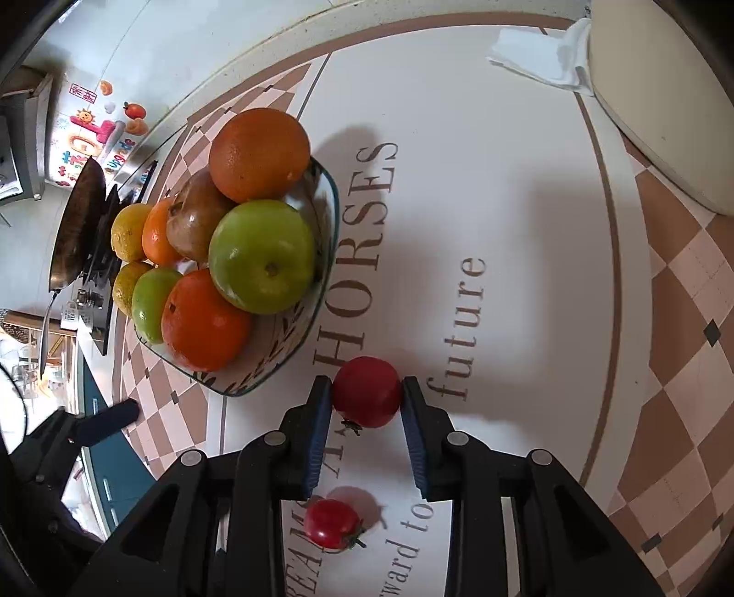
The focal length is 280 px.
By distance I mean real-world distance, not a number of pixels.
Operator: Say how far the spot at pixel 423,434 is from the spot at pixel 381,255.
Robot: It comes to 94 mm.
Operator: What's the camera's distance to the spot at pixel 521,476?
Robot: About 63 mm from the camera.
Operator: The spot at pixel 381,255 — depth?
Robot: 145 mm or so.
Operator: What's the straight distance from the spot at pixel 521,476 over to the spot at pixel 426,81?
Robot: Straight line: 233 mm.
Operator: What distance separates the spot at pixel 524,252 from the camera?
Robot: Looks like 114 mm.
Operator: Say the depth of the spot at pixel 362,265.
Robot: Close to 149 mm.
